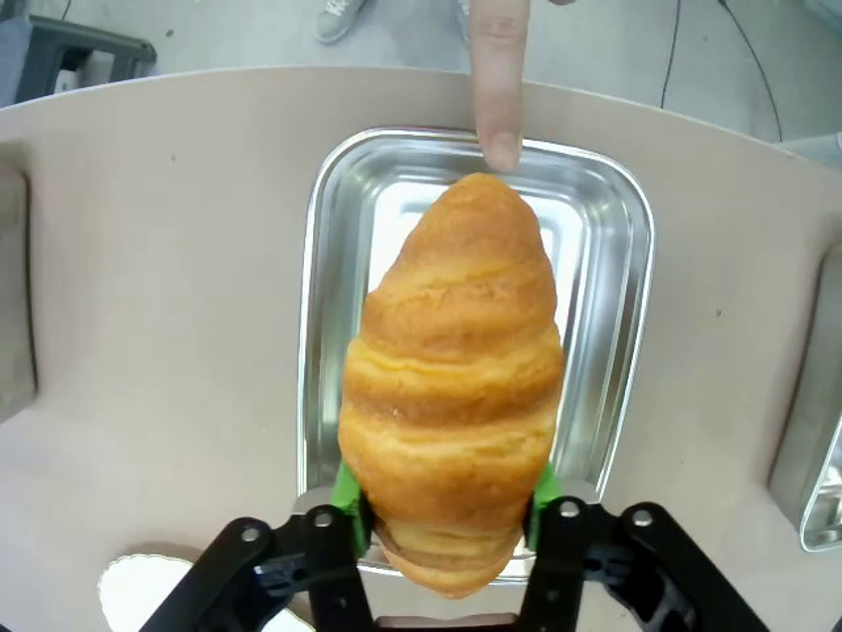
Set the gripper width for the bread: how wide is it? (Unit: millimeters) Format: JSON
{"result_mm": 54}

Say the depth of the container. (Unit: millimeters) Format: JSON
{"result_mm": 182}

